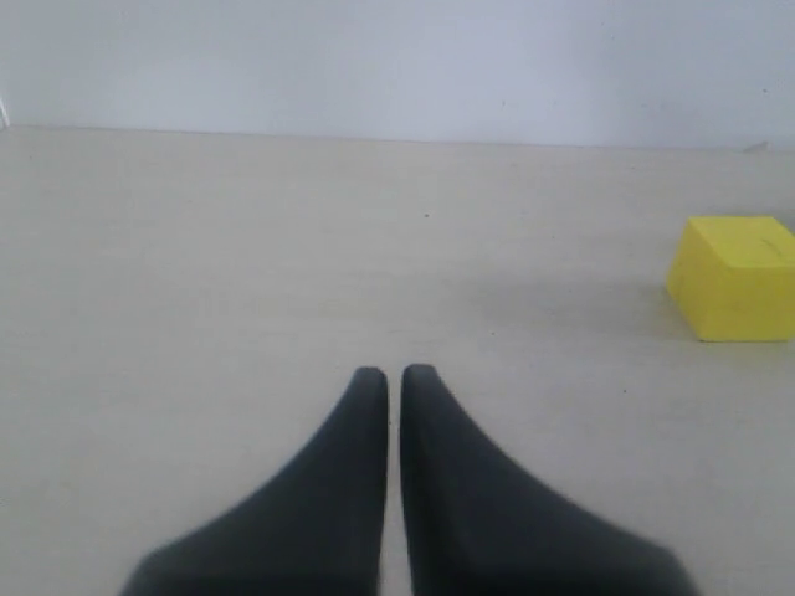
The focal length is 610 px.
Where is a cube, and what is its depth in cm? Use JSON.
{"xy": [733, 270], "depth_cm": 36.7}
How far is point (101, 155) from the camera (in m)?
0.594
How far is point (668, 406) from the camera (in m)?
0.353
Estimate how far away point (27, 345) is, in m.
0.373
